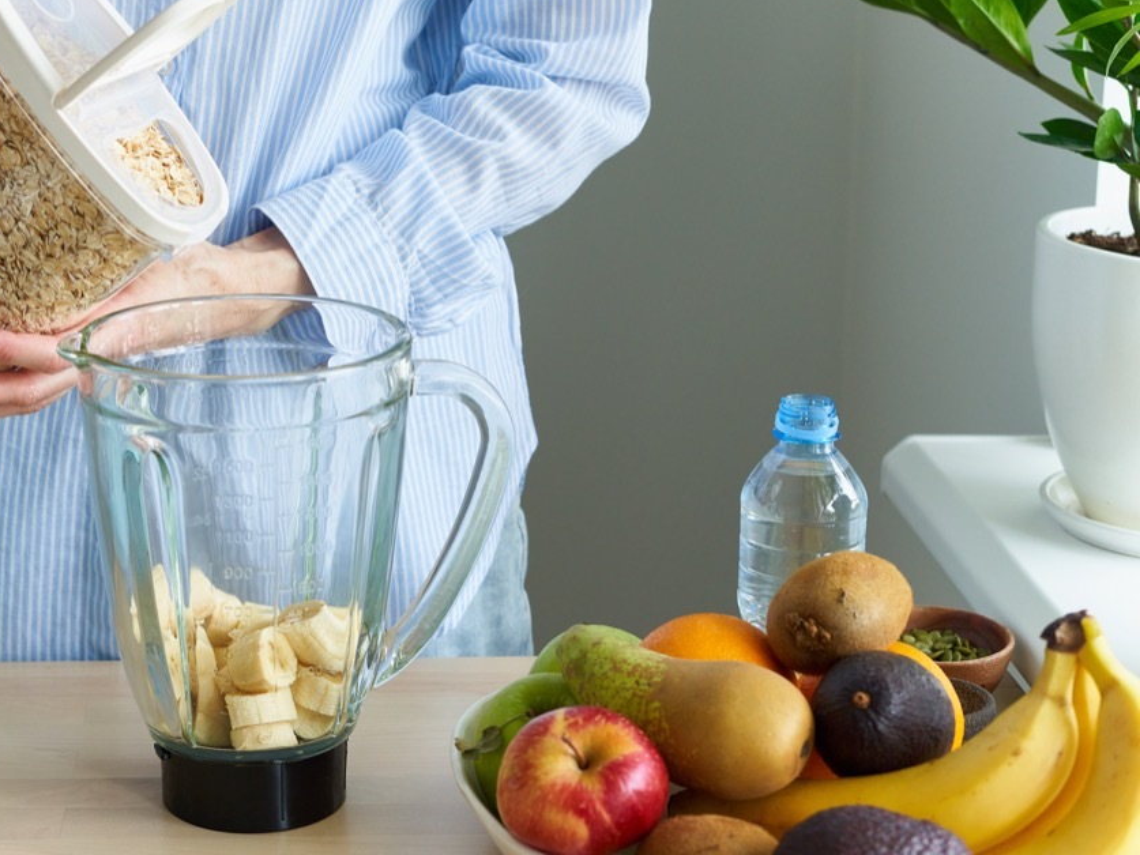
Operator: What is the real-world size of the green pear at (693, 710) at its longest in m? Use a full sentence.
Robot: The object referred to as the green pear at (693, 710) is roughly 0.113 meters long.
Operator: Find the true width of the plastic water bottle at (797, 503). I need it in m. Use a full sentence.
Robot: The real width of the plastic water bottle at (797, 503) is roughly 0.074 meters.
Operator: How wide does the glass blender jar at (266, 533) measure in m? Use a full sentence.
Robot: The true width of the glass blender jar at (266, 533) is 0.169 meters.
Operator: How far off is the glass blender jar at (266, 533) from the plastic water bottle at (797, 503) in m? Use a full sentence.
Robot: In the real scene, the plastic water bottle at (797, 503) and the glass blender jar at (266, 533) are separated by 0.481 meters, point to point.
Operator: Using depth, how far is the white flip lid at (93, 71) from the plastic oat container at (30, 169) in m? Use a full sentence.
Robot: The estimated distance from the plastic oat container at (30, 169) to the white flip lid at (93, 71) is 0.073 meters.
